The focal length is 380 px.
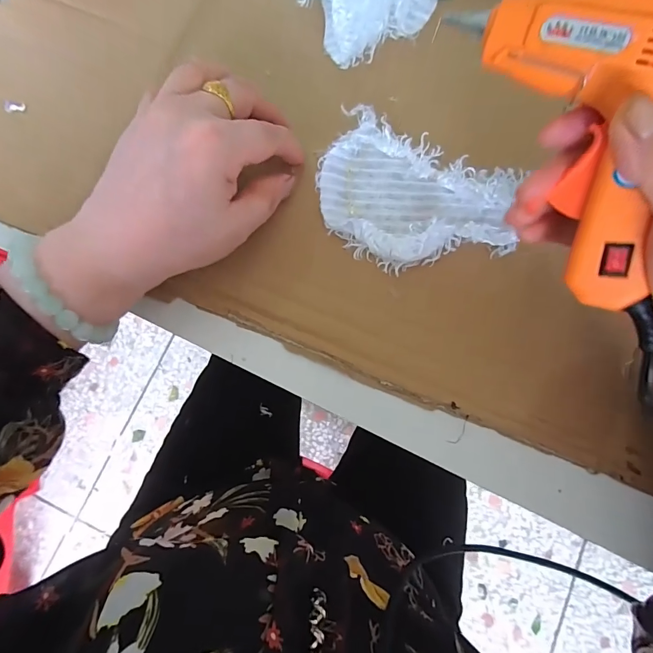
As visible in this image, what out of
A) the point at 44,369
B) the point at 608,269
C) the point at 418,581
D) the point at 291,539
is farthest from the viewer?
the point at 418,581

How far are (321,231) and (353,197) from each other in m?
0.031

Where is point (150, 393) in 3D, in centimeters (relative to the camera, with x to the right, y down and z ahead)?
(-46.9, 17.8, 101.8)

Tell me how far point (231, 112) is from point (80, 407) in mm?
1061

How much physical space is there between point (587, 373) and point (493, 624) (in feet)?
3.275

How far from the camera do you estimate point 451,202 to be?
24.2cm

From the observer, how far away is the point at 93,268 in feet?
0.596

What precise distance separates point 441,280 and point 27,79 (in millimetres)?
312

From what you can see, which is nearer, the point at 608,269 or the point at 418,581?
the point at 608,269

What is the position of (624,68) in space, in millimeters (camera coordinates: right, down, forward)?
(114, -99, 147)

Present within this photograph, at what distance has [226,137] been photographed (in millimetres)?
182

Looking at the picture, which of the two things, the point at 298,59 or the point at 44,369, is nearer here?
the point at 44,369

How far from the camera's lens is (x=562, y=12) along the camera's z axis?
0.494 ft

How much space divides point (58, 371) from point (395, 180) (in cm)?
22.4

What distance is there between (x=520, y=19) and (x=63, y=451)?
1.215m

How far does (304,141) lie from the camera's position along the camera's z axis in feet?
0.812

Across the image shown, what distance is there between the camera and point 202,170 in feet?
0.594

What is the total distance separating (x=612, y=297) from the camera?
175 mm

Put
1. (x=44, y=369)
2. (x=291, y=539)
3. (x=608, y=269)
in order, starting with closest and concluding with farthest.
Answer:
(x=608, y=269) → (x=44, y=369) → (x=291, y=539)

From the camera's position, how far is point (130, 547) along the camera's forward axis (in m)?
0.201

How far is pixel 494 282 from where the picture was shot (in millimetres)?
237

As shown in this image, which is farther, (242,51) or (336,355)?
(242,51)

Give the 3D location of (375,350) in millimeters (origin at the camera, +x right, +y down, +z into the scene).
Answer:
(29, 15, 230)
